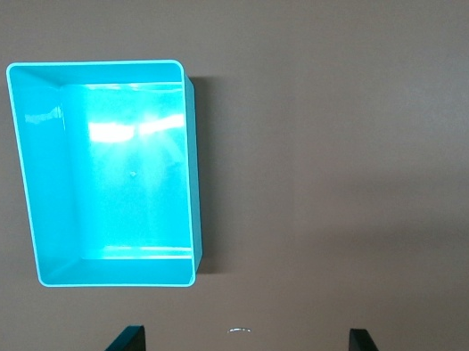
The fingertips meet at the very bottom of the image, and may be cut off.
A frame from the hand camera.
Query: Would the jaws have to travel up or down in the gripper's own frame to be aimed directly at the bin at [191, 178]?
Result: Move the gripper up.
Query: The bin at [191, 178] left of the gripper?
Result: Yes
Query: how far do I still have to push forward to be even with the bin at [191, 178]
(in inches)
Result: That'd be 14.3 inches.
